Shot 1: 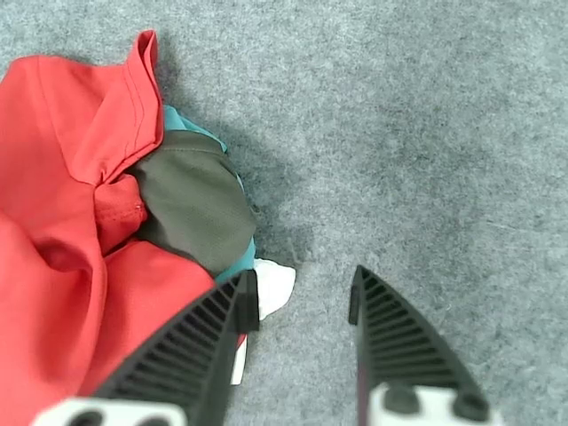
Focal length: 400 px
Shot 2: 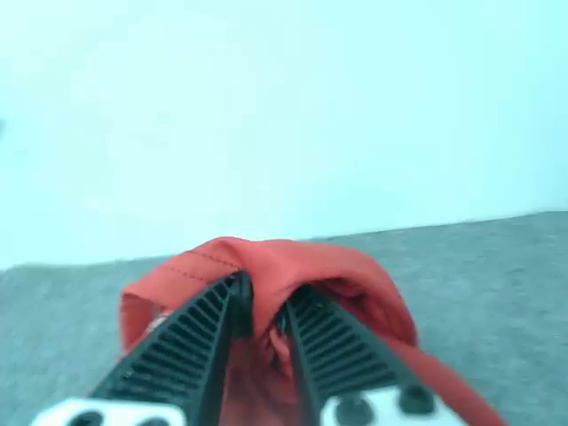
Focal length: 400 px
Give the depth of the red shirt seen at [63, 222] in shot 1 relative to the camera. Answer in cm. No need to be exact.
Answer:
19 cm.
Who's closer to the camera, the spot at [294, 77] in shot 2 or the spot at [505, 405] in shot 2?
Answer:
The spot at [505, 405] in shot 2.
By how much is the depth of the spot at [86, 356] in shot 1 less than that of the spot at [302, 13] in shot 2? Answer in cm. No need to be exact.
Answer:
24 cm.
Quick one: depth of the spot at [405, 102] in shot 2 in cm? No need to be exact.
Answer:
47 cm.
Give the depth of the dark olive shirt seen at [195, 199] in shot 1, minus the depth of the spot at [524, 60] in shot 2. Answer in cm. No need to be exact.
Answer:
-23 cm.
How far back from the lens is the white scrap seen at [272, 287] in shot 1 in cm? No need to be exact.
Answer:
22 cm.
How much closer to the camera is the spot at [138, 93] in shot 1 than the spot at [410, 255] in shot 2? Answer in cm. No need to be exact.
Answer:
28 cm.
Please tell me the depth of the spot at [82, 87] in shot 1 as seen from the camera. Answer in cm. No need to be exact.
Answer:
26 cm.
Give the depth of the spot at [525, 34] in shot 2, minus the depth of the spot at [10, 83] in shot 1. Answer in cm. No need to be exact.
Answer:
17 cm.
